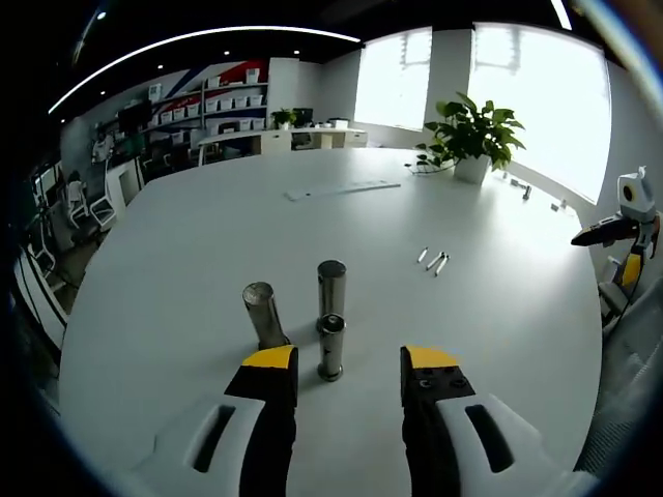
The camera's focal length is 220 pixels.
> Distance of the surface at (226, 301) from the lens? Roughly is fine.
That's 19 centimeters.
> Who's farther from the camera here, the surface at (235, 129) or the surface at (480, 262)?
The surface at (235, 129) is further away.
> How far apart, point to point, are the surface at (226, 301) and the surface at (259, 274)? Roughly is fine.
~5 centimeters
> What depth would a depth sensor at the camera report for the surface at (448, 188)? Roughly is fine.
59 centimeters.
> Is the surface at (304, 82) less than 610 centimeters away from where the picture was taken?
Yes
